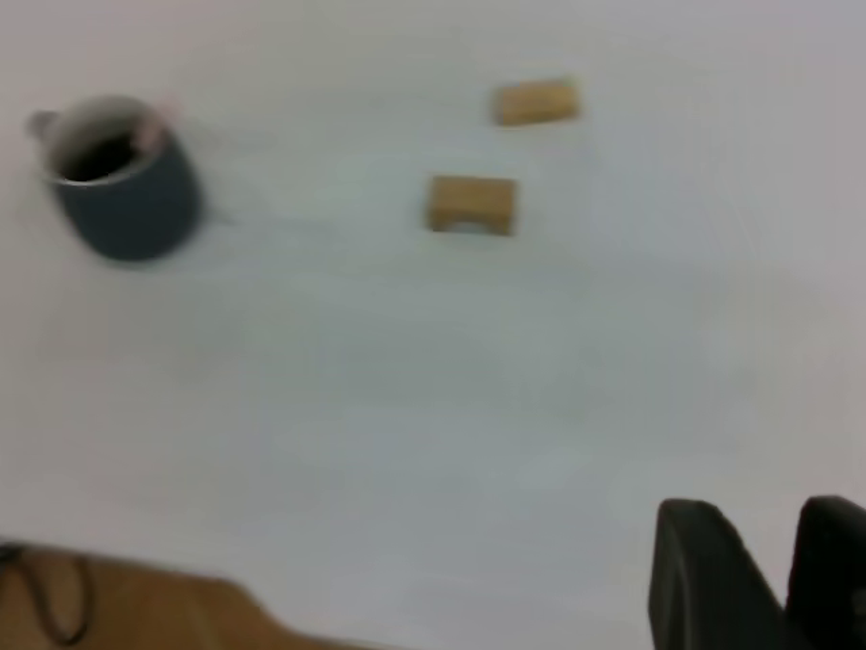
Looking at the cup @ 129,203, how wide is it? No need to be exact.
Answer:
9 centimetres.
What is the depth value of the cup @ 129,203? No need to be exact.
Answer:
54 centimetres.
